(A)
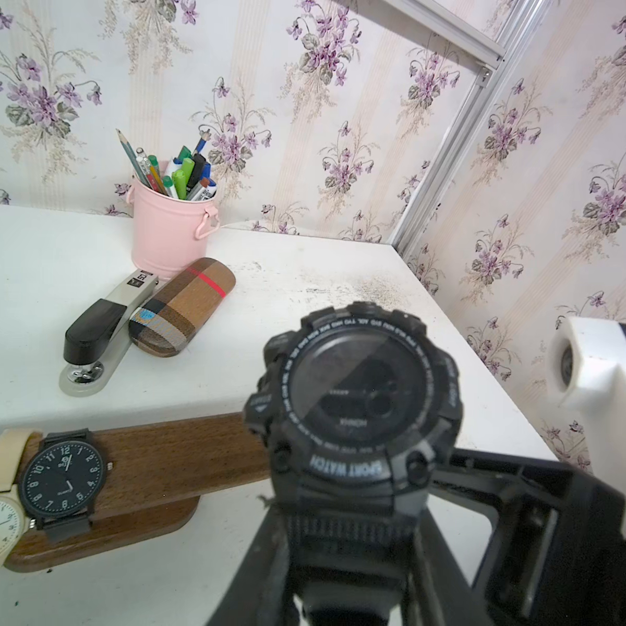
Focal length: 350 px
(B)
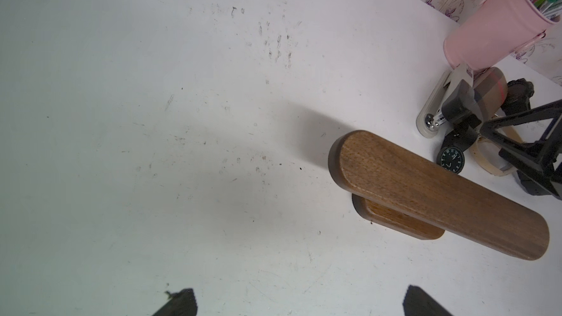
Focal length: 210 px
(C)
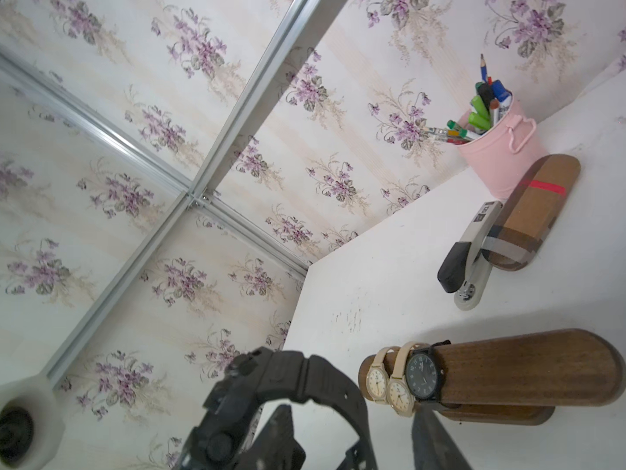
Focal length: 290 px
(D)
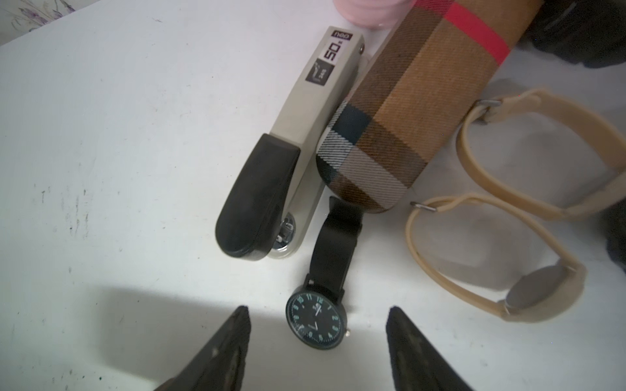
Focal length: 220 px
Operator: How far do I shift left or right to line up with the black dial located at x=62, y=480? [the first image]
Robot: Left 166mm.
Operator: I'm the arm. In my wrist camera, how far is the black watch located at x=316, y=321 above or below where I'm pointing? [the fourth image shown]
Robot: Down 44mm.
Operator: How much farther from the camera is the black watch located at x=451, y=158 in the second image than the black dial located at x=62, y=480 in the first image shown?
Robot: 106mm.
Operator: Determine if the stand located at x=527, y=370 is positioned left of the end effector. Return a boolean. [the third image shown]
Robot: False
